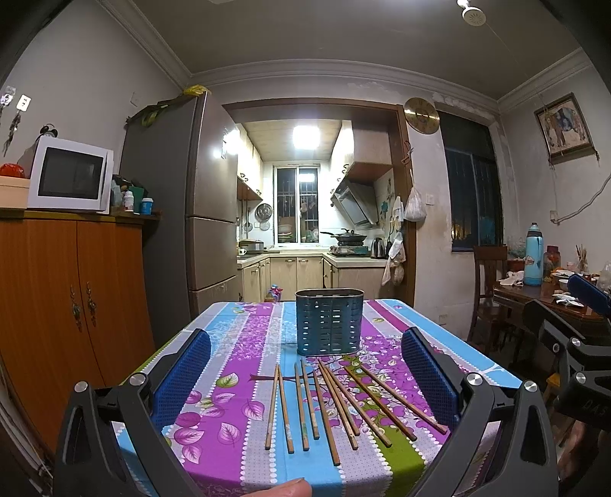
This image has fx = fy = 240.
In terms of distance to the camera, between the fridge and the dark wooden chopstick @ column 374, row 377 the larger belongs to the fridge.
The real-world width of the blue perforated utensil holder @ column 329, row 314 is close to 14.1 cm.
